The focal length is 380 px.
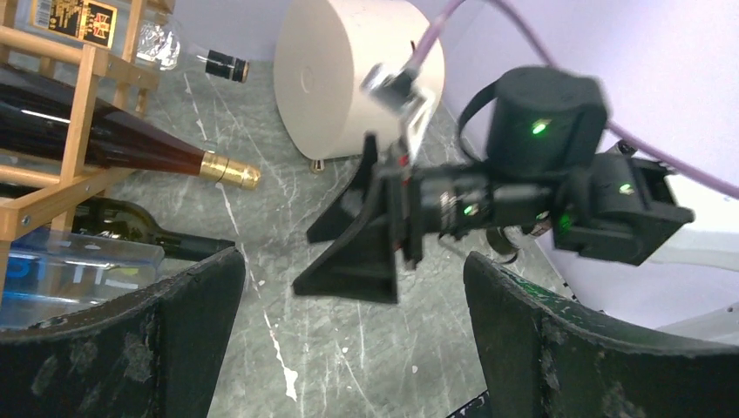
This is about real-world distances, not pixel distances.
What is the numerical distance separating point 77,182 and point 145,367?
0.947 feet

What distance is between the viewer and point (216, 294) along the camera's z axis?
0.119 meters

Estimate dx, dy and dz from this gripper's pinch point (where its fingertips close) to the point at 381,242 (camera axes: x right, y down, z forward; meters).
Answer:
(0.015, 0.004, 0.110)

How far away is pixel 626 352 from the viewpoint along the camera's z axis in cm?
5.8

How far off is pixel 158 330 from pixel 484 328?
95mm

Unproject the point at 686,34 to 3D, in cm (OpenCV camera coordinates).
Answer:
(51.7, -28.8, 60.6)

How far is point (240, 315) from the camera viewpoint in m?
0.465

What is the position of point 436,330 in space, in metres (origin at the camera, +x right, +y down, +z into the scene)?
(0.104, 0.183, 0.576)

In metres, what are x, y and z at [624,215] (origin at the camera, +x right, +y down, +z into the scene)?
(0.178, 0.003, 0.259)

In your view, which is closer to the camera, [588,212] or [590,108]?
[590,108]

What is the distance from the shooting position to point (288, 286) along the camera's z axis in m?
0.512

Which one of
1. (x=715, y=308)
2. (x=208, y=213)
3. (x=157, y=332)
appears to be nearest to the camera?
(x=157, y=332)

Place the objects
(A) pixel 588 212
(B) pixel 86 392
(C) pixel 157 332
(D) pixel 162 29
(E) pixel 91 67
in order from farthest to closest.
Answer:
(D) pixel 162 29, (E) pixel 91 67, (A) pixel 588 212, (C) pixel 157 332, (B) pixel 86 392

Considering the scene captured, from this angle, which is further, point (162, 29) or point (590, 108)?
point (162, 29)

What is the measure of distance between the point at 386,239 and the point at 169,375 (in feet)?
0.589

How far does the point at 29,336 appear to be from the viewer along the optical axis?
6.0cm

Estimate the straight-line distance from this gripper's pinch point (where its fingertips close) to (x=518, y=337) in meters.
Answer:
0.071

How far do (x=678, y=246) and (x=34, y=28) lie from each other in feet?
2.038

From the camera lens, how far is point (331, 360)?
483mm

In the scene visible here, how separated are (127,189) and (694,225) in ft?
1.938

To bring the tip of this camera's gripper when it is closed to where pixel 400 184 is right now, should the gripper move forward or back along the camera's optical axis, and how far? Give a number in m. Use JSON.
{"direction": "forward", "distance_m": 0.086}

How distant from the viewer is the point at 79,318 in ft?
0.261

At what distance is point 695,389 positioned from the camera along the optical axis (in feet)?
0.164

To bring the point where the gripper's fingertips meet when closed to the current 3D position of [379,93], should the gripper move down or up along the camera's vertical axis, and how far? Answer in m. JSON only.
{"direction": "up", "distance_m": 0.102}

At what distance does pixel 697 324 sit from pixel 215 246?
53.6 centimetres

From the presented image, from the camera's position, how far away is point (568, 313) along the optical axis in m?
0.087
